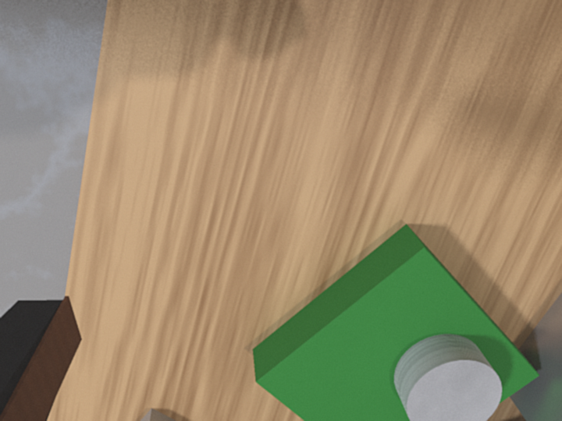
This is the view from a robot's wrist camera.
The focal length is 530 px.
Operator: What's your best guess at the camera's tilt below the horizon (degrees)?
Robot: 66
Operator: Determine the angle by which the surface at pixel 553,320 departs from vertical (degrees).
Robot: 0
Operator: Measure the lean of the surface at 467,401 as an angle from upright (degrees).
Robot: 90
